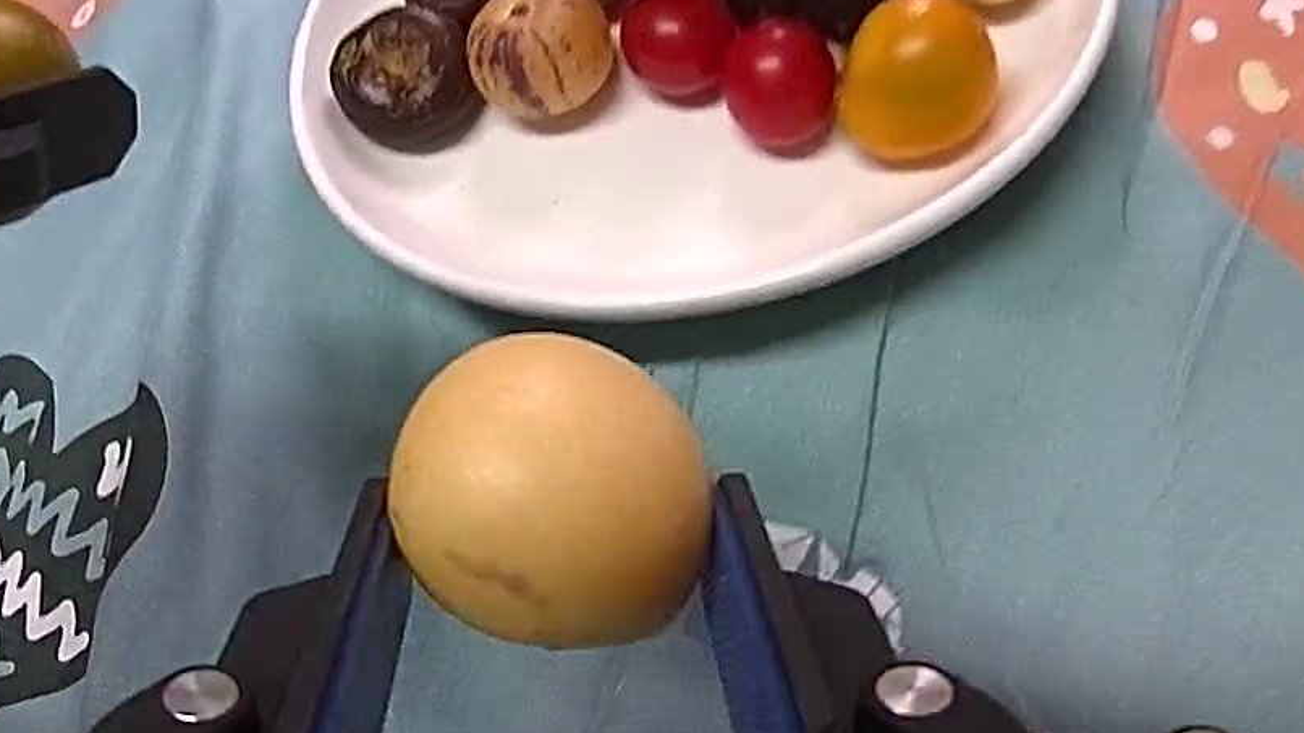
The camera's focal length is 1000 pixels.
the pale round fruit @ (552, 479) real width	3.6 cm
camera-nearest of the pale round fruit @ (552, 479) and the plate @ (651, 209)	The pale round fruit
